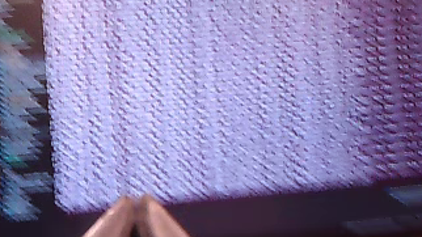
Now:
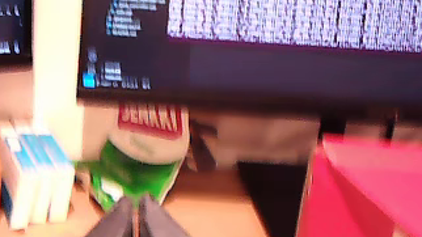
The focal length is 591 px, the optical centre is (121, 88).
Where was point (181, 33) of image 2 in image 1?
[70, 205]
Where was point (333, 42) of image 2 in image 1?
[207, 194]
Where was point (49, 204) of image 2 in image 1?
out of view
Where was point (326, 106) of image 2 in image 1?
out of view
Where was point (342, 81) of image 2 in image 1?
[221, 221]
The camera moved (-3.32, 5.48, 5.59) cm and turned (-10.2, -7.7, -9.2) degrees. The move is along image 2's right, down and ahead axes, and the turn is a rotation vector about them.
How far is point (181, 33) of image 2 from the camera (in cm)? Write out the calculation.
In image 1: (70, 205)
Lens distortion: small
Without the rotation = (70, 205) rotated by (10.2, 7.7, 9.2) degrees = (140, 95)
Disparity in y = 95 - 33 = 62 px
Pixels from centre = 95 - 88 = 7 px
Depth = (focal length · move down - pixels from centre · move ahead) / disparity = (591 · 5.48 - 7 · 5.59) / 62 = (3238.68 - 39.13) / 62 = 3199.55 / 62 = 51.6 cm
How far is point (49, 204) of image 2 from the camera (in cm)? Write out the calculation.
In image 1: out of view, so can't triangulate
Estimated depth ≈ 53.7 cm
